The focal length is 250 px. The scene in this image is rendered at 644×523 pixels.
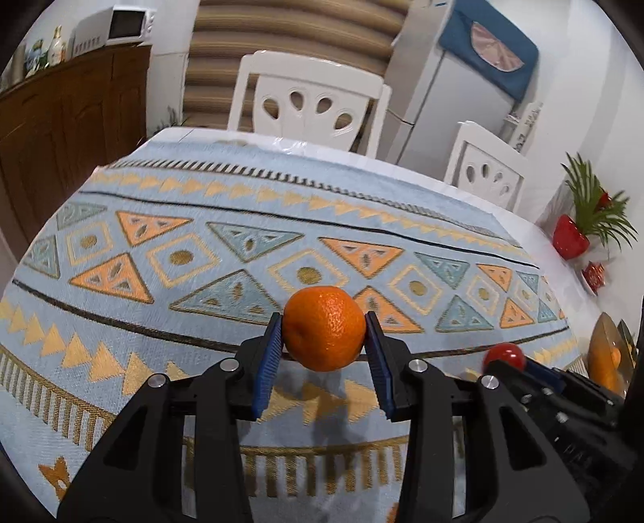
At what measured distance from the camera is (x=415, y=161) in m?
1.05

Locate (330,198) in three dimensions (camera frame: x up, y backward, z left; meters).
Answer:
(0.065, -0.267, -0.009)

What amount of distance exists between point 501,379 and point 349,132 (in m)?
0.59

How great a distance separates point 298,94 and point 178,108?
53.85 inches

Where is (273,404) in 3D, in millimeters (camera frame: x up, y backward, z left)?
(-82, -119, 27)

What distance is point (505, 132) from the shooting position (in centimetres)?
77.8

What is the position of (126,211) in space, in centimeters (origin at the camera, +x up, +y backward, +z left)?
(4.4, -17.9, 18.5)

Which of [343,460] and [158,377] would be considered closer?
[158,377]

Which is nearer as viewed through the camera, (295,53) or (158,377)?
(158,377)

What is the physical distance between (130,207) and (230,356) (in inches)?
6.96

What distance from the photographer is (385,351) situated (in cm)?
8.8

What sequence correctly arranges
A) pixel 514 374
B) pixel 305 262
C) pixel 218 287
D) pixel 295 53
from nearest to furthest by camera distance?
pixel 514 374 < pixel 218 287 < pixel 305 262 < pixel 295 53

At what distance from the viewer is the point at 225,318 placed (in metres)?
0.15

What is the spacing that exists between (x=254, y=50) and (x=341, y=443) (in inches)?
69.26

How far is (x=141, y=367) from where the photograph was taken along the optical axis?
0.347 feet

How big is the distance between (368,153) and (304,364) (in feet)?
1.89

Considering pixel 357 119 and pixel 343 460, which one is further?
pixel 357 119

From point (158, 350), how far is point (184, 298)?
0.04 m

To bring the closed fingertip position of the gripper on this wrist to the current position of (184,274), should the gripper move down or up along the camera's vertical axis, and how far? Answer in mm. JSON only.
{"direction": "up", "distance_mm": 23}

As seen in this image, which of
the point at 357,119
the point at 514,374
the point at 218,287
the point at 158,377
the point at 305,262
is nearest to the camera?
the point at 158,377

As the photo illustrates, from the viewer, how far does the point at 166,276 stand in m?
0.15

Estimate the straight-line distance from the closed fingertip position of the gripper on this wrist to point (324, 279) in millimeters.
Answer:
64

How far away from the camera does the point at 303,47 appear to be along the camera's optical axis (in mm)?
1126

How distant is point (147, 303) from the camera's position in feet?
0.44

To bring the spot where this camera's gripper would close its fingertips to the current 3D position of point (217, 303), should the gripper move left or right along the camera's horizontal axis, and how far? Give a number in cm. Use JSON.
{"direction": "left", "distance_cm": 6.9}

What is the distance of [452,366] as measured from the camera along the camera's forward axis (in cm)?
16.5

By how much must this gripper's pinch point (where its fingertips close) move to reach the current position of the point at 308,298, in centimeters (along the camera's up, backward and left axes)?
(1.7, 2.4, 0.6)
